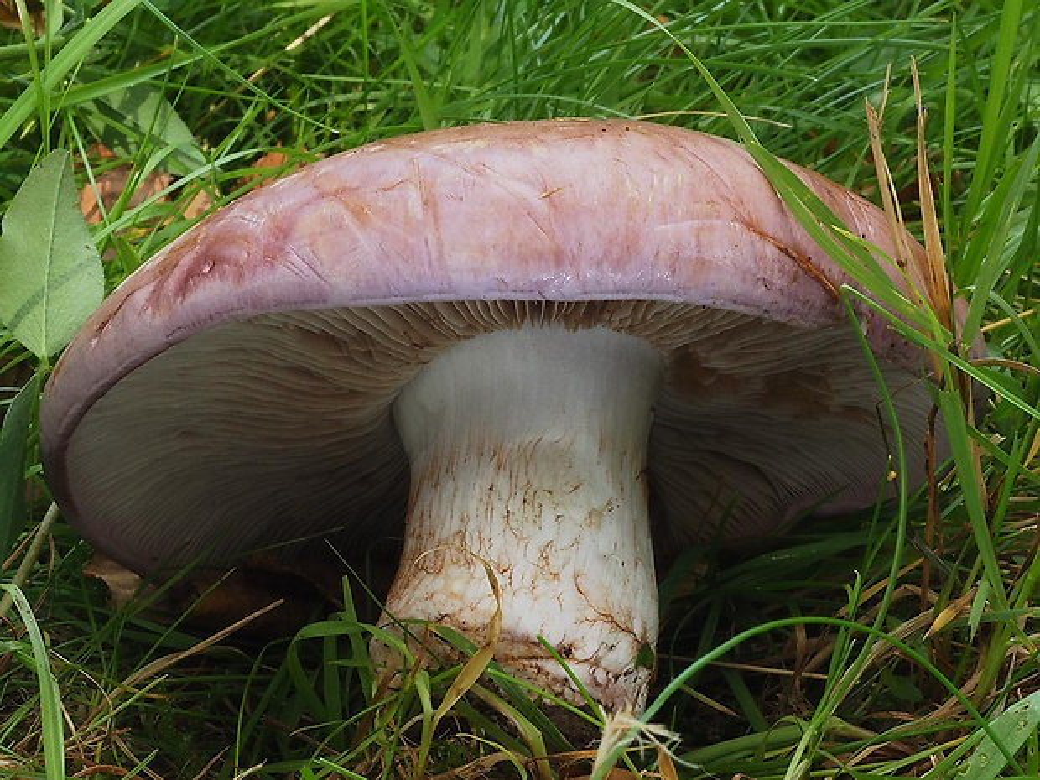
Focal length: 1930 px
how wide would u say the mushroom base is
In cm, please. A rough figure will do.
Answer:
3 cm.
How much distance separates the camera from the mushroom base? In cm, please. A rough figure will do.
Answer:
25 cm.
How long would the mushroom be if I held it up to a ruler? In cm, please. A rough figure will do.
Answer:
11 cm.
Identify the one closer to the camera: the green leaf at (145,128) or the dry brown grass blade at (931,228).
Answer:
The dry brown grass blade.
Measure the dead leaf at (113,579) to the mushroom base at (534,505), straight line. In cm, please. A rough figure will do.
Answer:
7 cm.
